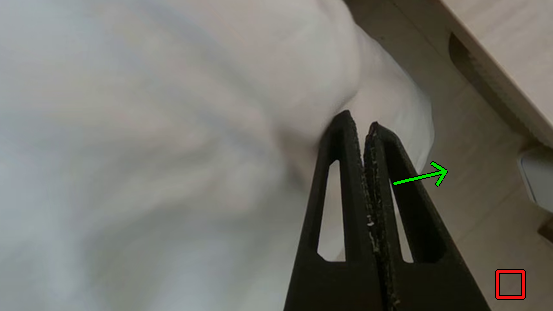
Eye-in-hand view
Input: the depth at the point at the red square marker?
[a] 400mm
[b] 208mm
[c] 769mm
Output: [c] 769mm
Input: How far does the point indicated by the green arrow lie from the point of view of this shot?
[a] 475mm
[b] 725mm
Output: [b] 725mm
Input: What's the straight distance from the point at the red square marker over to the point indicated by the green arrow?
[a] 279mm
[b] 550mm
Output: [a] 279mm
